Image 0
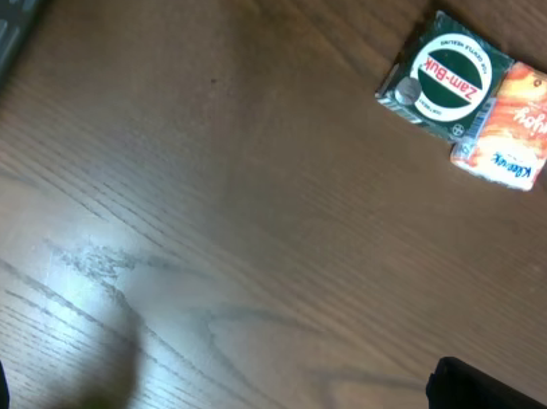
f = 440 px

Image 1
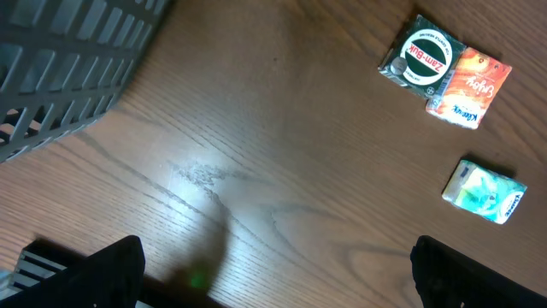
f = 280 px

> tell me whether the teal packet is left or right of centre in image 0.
Right
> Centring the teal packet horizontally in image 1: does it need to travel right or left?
Left
